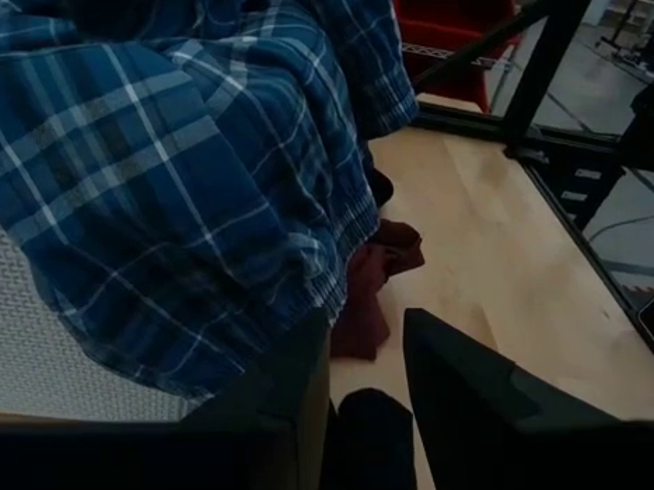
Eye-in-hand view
Input: Estimate how far from the lens pixel <404, 459> is.
Output: 28.2cm.
Input: How far does the camera sit from pixel <546, 422>?
Output: 5.7cm.
Input: How much farther into the scene does pixel <328, 109> lie than pixel <90, 196>?
Output: 4.2cm.
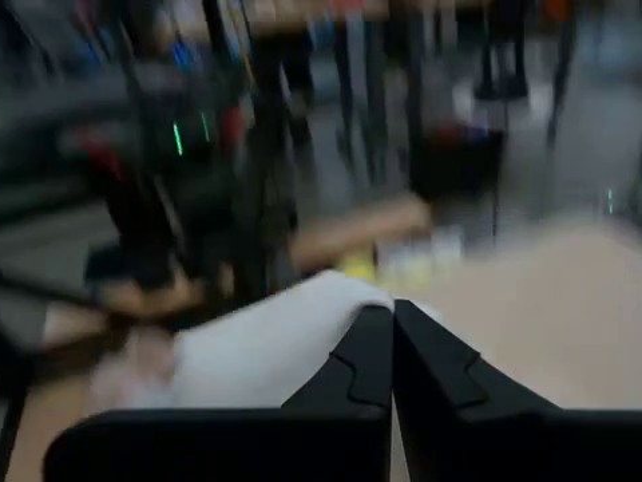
Input: Estimate how far from the lens pixel <446, 170> is.
Output: 218.8cm.
Input: How far does the camera sit from pixel <30, 426>?
Output: 62.0cm.
Input: How much farther into the scene does pixel <401, 146> lie than pixel <622, 213>?
Output: 71.2cm.
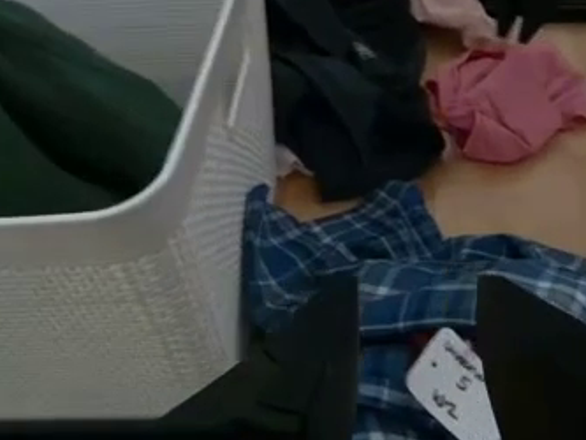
Input: Estimate how far from the lens pixel <220, 210> is.
Output: 27.7cm.
Input: How far does the camera sit from pixel <37, 222>?
Output: 19.0cm.
